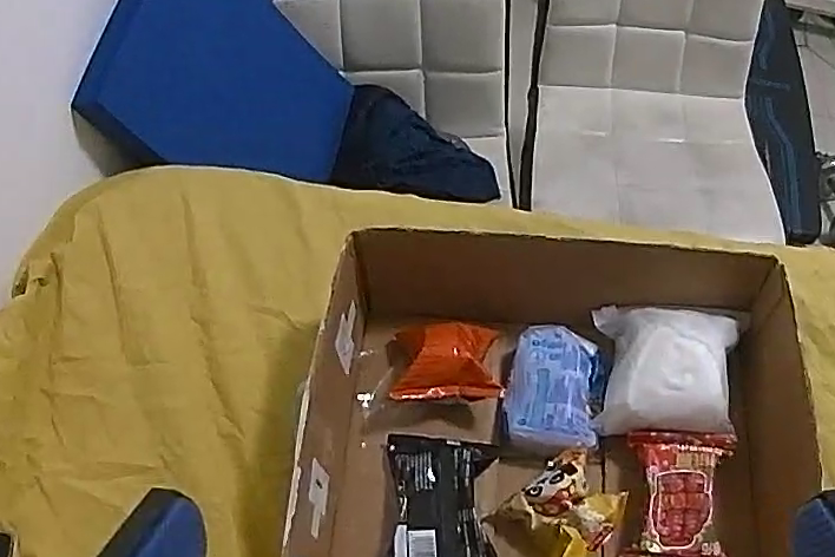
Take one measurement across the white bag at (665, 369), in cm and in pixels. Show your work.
Actual span: about 9.2 cm
Endpoints: (665, 308), (665, 428)
Span in pixels = 428 - 308 = 120 px
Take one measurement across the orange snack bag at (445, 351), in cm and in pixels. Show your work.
Actual span: about 5.8 cm
Endpoints: (445, 322), (445, 400)
Span in pixels = 400 - 322 = 78 px
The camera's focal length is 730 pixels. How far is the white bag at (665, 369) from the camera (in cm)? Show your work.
Depth = focal length * actual span / span in pixels = 730 * 9.2 / 120 = 56.0 cm
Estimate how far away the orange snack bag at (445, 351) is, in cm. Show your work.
Depth = focal length * actual span / span in pixels = 730 * 5.8 / 78 = 54.3 cm
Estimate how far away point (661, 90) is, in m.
1.268
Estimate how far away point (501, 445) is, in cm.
54.7
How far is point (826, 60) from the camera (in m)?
2.063
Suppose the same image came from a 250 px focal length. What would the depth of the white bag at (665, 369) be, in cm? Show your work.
Depth = focal length * actual span / span in pixels = 250 * 9.2 / 120 = 19.2 cm
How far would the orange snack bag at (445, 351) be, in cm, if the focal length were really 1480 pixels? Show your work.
Depth = focal length * actual span / span in pixels = 1480 * 5.8 / 78 = 110.1 cm
